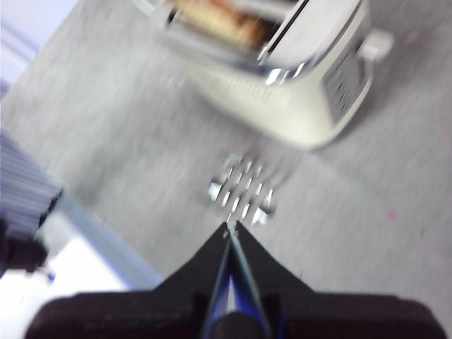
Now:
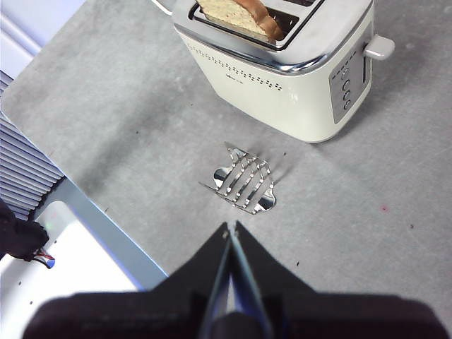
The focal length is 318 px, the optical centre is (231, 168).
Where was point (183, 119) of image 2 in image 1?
[176, 125]
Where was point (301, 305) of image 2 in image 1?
on the gripper
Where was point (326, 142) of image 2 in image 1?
[326, 145]
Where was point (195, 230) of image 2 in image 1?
[193, 242]
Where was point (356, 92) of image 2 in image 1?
[355, 90]
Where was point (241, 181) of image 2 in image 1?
[239, 188]
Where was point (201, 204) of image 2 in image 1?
[199, 214]
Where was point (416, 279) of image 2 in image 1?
[427, 290]
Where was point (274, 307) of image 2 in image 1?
on the gripper
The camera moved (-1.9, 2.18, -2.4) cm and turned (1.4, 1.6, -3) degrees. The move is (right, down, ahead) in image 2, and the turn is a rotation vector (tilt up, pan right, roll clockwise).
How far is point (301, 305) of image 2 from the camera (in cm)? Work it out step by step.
In image 1: it moves with the camera, so can't triangulate
Depth ≈ 5.5 cm
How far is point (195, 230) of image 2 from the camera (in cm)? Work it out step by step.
In image 1: (193, 242)
Lens distortion: small
With the camera's turn undone = (193, 242) rotated by (-1.4, -1.6, 3) degrees = (180, 248)
Shift in y = 248 - 230 = 18 px
Pixels from centre = 248 - 168 = 80 px
Depth = (focal length * move down - pixels from centre * move ahead) / shift = (318 * 2.18 - 80 * (-2.4)) / 18 = (693.24 - (-192)) / 18 = 885.24 / 18 = 49.2 cm
